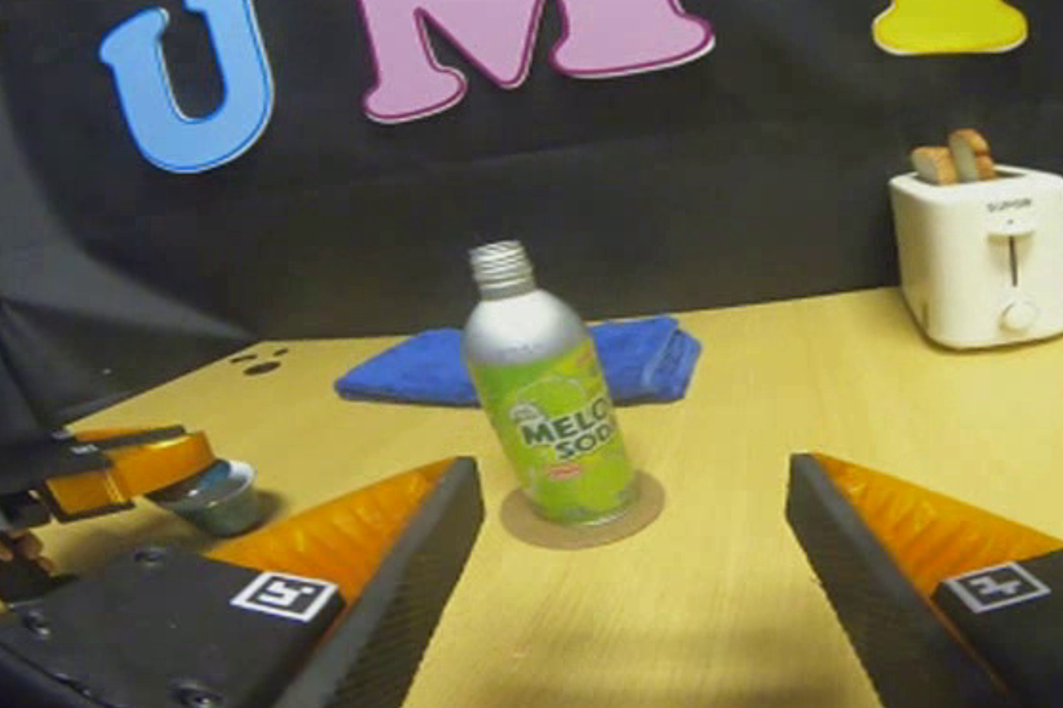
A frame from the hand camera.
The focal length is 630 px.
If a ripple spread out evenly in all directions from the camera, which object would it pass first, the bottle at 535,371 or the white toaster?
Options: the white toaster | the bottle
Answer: the bottle
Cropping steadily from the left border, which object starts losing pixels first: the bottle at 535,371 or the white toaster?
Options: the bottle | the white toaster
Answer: the bottle
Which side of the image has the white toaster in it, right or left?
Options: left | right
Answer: right
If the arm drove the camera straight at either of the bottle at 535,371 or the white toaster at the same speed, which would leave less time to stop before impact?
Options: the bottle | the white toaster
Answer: the bottle
